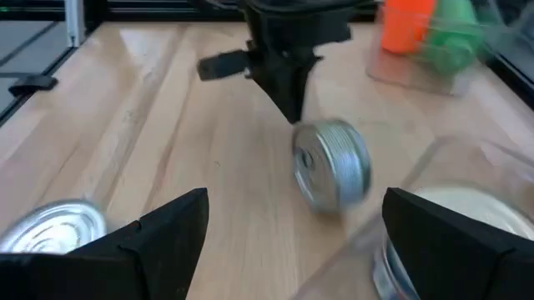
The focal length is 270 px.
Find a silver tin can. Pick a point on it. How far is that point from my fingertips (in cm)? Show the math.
Where the fingertips would meet: pixel (294, 198), depth ≈ 10.9 cm
Silver tin can: pixel (330, 155), depth ≈ 20.2 cm
Ahead = object depth - fingertip depth = 20.2 - 10.9 = 9.3 cm
Right of the fingertips ≈ 3.6 cm
Down from the fingertips ≈ -1.6 cm
Total distance = √(ahead² + right² + down²) = √(9.3² + 3.6² + (-1.6)²) = 10.1 cm
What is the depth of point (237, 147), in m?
0.33
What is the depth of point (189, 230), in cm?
8.7
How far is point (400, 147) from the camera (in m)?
0.33
